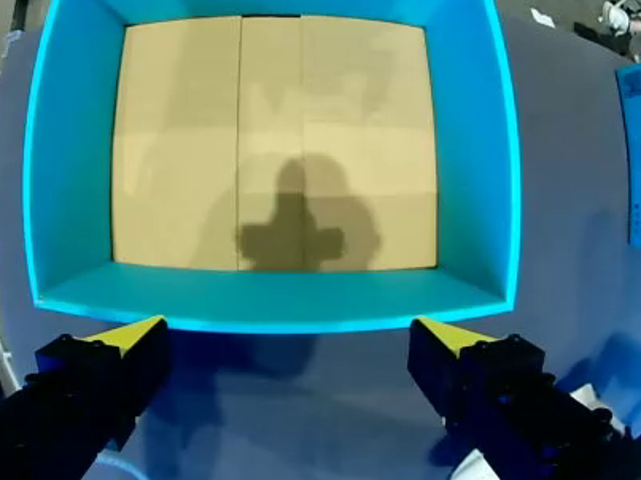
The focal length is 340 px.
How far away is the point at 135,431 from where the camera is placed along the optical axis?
36.1 cm

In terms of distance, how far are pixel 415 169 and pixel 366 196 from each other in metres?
0.063

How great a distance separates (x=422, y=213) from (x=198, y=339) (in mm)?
283

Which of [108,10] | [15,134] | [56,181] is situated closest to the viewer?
[56,181]

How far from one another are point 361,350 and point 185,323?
0.223 m

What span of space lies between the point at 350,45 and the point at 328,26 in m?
0.033

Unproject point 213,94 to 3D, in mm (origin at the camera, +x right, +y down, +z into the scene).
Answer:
(-110, -150, 314)

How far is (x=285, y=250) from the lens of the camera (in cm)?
34.4

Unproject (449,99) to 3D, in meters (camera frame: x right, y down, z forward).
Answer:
(0.133, -0.137, 0.301)

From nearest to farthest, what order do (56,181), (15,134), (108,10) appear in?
(56,181), (108,10), (15,134)

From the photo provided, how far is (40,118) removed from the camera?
0.604 ft

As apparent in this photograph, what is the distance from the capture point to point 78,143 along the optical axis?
245 mm

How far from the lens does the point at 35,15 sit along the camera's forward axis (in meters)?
0.868

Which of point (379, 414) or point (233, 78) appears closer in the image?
point (233, 78)

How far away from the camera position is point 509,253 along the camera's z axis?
0.222 m

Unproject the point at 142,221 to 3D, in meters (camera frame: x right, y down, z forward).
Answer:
(-0.189, -0.015, 0.324)

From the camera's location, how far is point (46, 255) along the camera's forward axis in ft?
0.678

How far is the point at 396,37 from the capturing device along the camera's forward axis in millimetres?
322

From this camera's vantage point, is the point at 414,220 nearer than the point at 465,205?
No

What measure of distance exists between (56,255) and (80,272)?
4.3 cm

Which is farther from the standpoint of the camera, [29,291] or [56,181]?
[29,291]

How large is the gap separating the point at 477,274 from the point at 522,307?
0.601 feet

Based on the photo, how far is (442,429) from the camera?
39.8 centimetres
